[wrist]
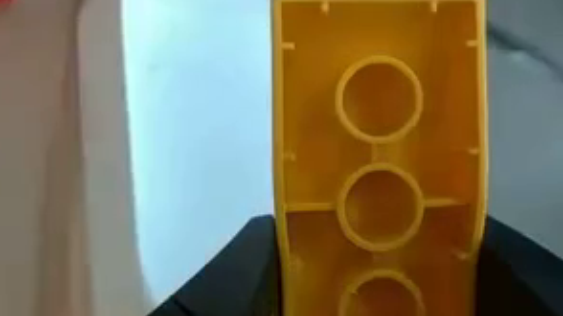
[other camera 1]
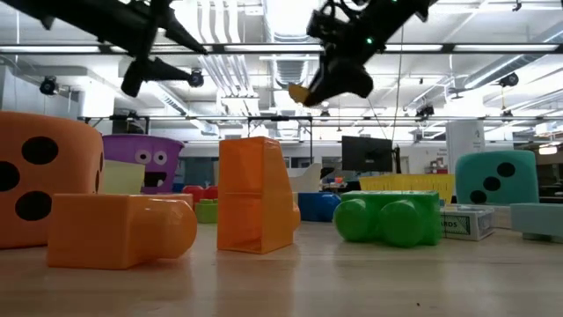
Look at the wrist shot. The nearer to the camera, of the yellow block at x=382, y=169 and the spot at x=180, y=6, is the yellow block at x=382, y=169.
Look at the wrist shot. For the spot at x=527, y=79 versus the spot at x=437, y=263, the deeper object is the spot at x=527, y=79.
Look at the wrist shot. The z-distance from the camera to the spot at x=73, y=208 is 27.3 centimetres.
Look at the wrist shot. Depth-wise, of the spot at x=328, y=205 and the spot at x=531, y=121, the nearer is the spot at x=328, y=205.
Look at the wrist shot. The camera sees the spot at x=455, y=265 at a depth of 9.1 centimetres.
